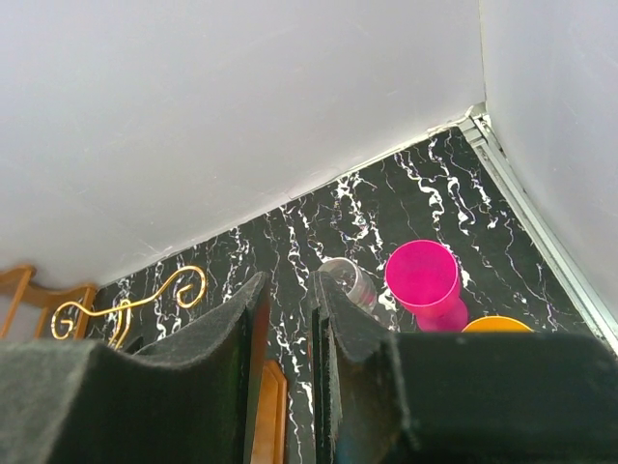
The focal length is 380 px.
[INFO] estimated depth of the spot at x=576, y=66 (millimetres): 374
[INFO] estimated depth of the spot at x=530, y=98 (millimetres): 503
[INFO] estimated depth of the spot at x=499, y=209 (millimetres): 610
